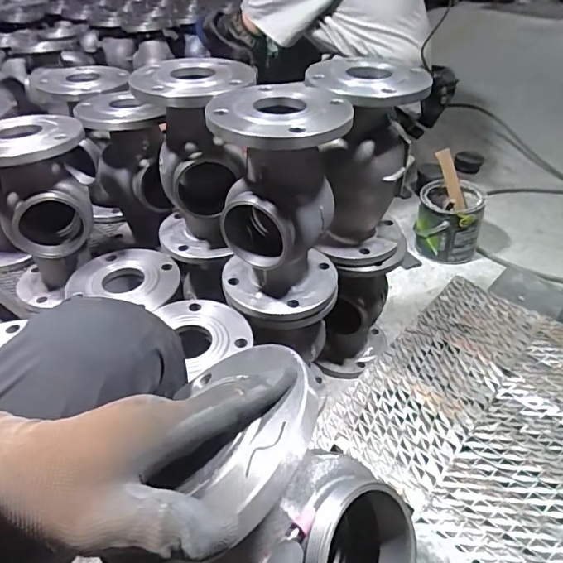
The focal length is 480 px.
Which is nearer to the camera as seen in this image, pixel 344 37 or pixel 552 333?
pixel 552 333

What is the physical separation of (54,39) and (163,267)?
108.1cm

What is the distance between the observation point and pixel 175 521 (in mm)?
237

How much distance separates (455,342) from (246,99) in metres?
0.50

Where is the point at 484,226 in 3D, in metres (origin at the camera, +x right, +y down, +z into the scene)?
(0.592, -0.160, 1.393)

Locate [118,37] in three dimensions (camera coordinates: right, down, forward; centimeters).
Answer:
(-56.8, -85.1, 167.0)

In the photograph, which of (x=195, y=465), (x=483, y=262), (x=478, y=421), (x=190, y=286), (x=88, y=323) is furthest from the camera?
(x=483, y=262)

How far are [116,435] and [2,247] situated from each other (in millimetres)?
807

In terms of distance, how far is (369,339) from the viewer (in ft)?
3.33

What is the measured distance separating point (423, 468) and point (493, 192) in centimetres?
121.4

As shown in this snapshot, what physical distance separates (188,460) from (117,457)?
5.1 centimetres

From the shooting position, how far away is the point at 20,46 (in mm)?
1374

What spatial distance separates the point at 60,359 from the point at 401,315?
903 millimetres

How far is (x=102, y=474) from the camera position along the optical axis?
24.7 cm

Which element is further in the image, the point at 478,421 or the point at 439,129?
the point at 439,129

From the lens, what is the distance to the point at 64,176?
0.74 m

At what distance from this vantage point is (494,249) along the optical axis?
1311mm

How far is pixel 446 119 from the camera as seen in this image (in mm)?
1916

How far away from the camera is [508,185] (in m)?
1.62

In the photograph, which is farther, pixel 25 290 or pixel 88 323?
pixel 25 290

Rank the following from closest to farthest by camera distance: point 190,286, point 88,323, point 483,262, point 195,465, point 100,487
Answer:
point 100,487, point 195,465, point 88,323, point 190,286, point 483,262

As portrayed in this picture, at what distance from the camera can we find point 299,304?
2.276 ft

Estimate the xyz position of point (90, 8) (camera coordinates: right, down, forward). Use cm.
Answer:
(-70.2, -100.4, 176.2)
